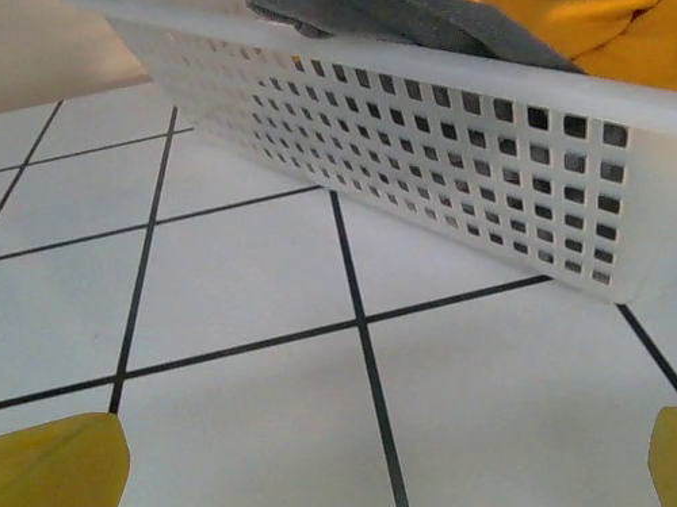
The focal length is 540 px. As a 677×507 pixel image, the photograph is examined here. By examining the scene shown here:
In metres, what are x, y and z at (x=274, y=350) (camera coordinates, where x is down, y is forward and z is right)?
(0.039, 0.217, -0.025)

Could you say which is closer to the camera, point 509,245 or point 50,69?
point 509,245

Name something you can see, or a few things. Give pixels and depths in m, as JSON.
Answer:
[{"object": "mustard-orange t-shirt", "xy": [647, 7], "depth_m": 0.165}, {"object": "basket wall", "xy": [458, 156], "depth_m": 0.186}, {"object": "grey cloth", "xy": [377, 0], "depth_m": 0.141}]

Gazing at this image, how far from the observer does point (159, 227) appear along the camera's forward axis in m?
0.29

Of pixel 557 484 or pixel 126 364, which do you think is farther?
pixel 126 364

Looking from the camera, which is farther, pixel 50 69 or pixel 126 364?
pixel 50 69

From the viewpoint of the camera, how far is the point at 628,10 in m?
0.16

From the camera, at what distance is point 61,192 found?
1.108 feet

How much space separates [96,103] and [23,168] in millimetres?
87

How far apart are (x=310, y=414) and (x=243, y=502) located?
0.04 m

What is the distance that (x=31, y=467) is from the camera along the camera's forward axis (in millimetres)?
75

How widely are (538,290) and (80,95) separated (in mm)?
415

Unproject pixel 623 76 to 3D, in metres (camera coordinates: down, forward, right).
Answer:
(-0.058, 0.166, 0.093)

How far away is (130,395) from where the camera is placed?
0.21 metres

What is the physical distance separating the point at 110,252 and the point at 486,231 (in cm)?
19.1

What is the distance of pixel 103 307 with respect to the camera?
25.4 cm

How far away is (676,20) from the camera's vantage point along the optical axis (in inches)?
6.15

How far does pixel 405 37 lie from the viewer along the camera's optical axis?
149 mm
